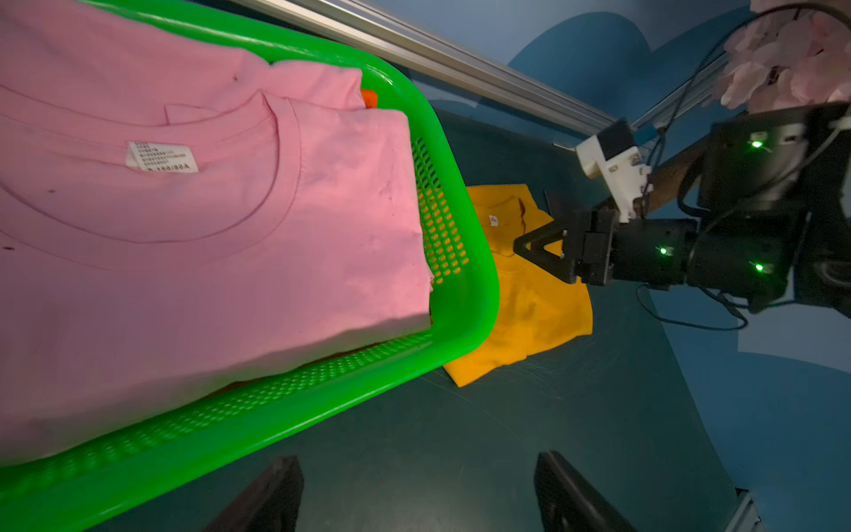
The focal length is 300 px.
Q: my fingertips and the pink t-shirt at pixel (178, 285): how far apart?
A) 18.0 centimeters
B) 27.7 centimeters
C) 42.5 centimeters
A: A
Q: Could you estimate how far the green basket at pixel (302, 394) is from the fingertips of the gripper?
A) 1.2 centimeters
B) 2.5 centimeters
C) 10.3 centimeters
D) 5.1 centimeters
A: C
